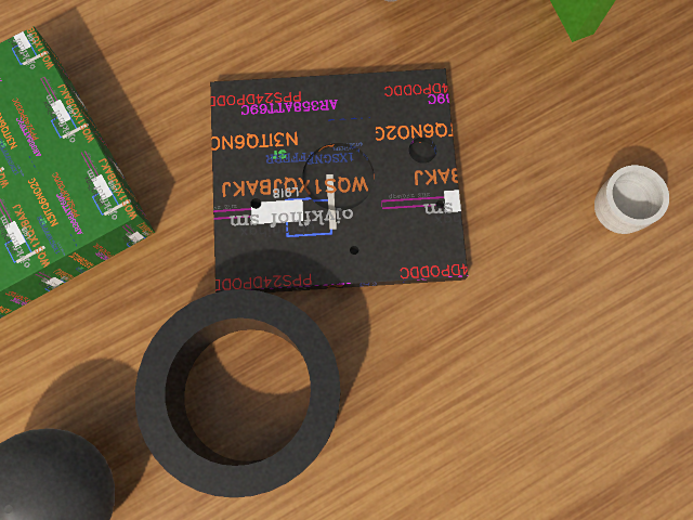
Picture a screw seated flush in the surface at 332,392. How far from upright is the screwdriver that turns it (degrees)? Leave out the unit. 0
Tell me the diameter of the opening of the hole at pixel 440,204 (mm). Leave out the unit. 5
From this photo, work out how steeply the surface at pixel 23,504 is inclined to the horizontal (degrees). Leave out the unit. 9
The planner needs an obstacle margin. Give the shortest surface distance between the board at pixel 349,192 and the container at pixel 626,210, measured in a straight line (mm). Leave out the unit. 85
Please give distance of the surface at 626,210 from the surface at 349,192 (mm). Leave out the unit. 172
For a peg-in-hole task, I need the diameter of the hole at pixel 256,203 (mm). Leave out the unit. 7
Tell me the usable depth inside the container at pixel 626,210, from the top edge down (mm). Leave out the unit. 20
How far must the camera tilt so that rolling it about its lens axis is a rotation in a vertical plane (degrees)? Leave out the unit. 77
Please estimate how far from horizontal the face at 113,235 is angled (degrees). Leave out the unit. 89
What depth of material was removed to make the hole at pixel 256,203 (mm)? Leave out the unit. 11
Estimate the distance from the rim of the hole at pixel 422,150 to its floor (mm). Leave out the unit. 7
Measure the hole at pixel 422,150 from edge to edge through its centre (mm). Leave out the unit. 17
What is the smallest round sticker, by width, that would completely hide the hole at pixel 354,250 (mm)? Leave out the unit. 5
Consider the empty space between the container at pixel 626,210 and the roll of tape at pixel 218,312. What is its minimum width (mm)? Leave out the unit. 185
